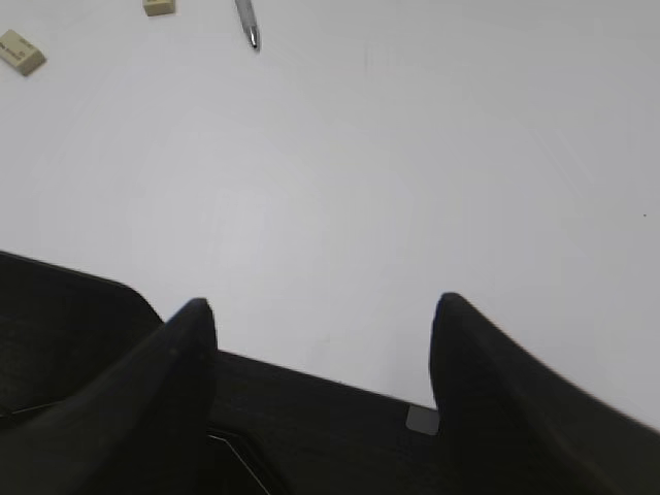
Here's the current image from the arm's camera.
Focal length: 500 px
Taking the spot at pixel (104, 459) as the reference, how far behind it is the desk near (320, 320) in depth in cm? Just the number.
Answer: 25.2
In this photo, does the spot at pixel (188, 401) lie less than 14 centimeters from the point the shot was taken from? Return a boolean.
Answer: true
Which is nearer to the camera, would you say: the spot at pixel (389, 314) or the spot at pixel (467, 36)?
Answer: spot at pixel (389, 314)
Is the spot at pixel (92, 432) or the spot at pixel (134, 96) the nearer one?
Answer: spot at pixel (92, 432)
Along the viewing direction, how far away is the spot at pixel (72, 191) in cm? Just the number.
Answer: 34.3
